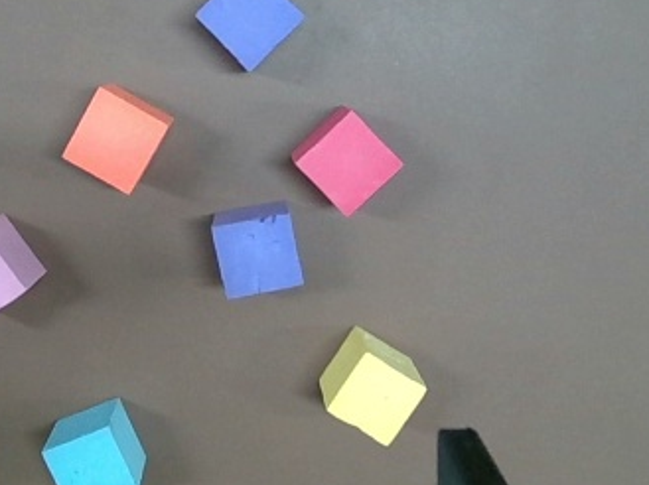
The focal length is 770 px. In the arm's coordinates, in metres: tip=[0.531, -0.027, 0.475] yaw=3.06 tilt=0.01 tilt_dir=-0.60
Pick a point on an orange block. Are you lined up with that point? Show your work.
Orange block: at (113, 144)
Where the gripper would land: (250, 169)
Gap right in the image ≈ -0.102 m
Gap up in the image ≈ 0.029 m
Image right, in the arm's axes = (cos(yaw), sin(yaw)) = (cos(3.06), sin(3.06)) = (-0.997, 0.082)
Image up, in the arm's axes = (-sin(yaw), cos(yaw)) = (-0.082, -0.997)
Move = gap right · image right + gap up · image up = -0.102 · (-0.997, 0.082) + 0.029 · (-0.082, -0.997) = (0.099, -0.037) m
Goal = tip + move = (0.531, -0.027) + (0.099, -0.037) = (0.630, -0.064) m
Distance to move = √(0.099² + (-0.037)²) = 0.106 m
Lined up (within 0.02 m)? 0.106 ≥ 0.02, so no
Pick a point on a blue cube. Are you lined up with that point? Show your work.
Blue cube: at (257, 257)
Where the gripper would land: (250, 169)
Gap right in the image ≈ 0.005 m
Gap up in the image ≈ -0.061 m
Image right, in the arm's axes = (cos(yaw), sin(yaw)) = (cos(3.06), sin(3.06)) = (-0.997, 0.082)
Image up, in the arm's axes = (-sin(yaw), cos(yaw)) = (-0.082, -0.997)
Move = gap right · image right + gap up · image up = 0.005 · (-0.997, 0.082) + (-0.061) · (-0.082, -0.997) = (0.000, 0.061) m
Goal = tip + move = (0.531, -0.027) + (0.000, 0.061) = (0.531, 0.034) m
Distance to move = √(0.000² + 0.061²) = 0.061 m
Lined up (within 0.02 m)? 0.061 ≥ 0.02, so no
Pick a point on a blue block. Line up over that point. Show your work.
Blue block: at (249, 16)
Where the gripper would land: (250, 169)
Gap right in the image ≈ 0.002 m
Gap up in the image ≈ 0.123 m
Image right, in the arm's axes = (cos(yaw), sin(yaw)) = (cos(3.06), sin(3.06)) = (-0.997, 0.082)
Image up, in the arm's axes = (-sin(yaw), cos(yaw)) = (-0.082, -0.997)
Move = gap right · image right + gap up · image up = 0.002 · (-0.997, 0.082) + 0.123 · (-0.082, -0.997) = (-0.012, -0.122) m
Goal = tip + move = (0.531, -0.027) + (-0.012, -0.122) = (0.519, -0.149) m
Distance to move = √((-0.012)² + (-0.122)²) = 0.123 m
Already lined up (within 0.02 m)? 0.123 ≥ 0.02, so no
